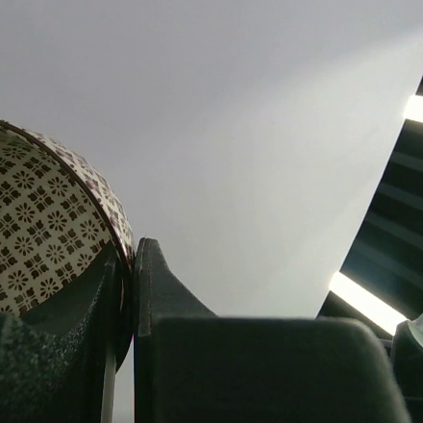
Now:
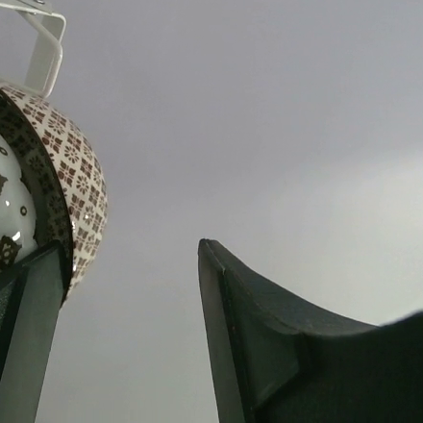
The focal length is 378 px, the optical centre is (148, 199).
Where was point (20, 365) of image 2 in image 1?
on the gripper
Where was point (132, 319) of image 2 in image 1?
hidden
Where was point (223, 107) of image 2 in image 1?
[127, 48]
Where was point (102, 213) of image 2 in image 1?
moved
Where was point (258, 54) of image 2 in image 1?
out of view
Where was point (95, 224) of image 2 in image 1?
moved
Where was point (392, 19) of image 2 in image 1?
out of view
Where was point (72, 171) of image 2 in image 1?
moved
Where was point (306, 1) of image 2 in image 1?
out of view
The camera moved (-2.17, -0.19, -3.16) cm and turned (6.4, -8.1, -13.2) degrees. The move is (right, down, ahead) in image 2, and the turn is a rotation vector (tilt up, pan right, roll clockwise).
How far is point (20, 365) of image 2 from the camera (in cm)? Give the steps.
In image 1: it moves with the camera, so can't triangulate
Depth ≈ 9.6 cm
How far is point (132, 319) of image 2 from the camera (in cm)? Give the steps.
In image 1: hidden, so can't triangulate
Depth ≈ 54.4 cm
